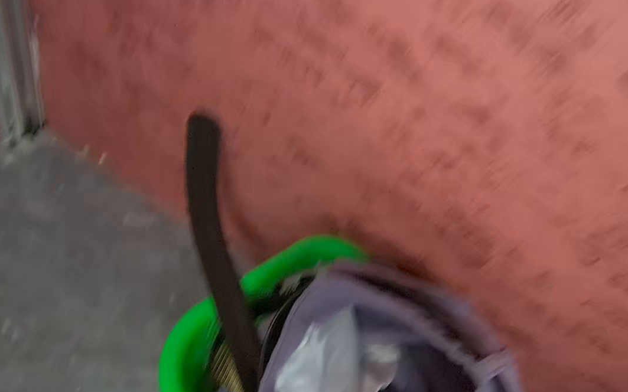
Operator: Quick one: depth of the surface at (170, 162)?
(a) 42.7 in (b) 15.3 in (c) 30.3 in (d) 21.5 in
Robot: (d) 21.5 in
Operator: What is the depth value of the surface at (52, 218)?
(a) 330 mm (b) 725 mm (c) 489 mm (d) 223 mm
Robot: (c) 489 mm
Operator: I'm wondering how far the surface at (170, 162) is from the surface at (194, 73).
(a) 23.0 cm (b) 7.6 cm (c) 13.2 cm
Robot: (c) 13.2 cm
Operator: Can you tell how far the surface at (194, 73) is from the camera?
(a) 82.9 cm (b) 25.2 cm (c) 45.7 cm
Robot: (c) 45.7 cm
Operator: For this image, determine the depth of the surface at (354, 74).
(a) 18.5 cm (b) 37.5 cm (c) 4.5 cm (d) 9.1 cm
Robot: (b) 37.5 cm
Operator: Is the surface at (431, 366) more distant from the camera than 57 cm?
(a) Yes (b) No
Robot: (b) No
